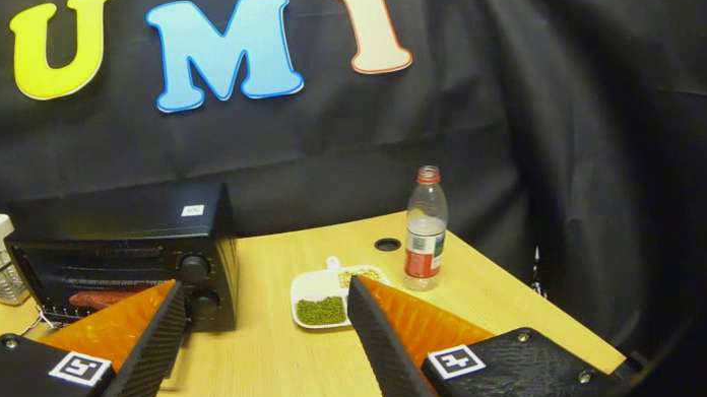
Can the camera see the food right now?
Yes.
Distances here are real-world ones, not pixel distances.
Find the distance between the spot at pixel column 95, row 281 and the spot at pixel column 233, row 47. Roughly is fine. Don't use digits.
Twenty-four inches.
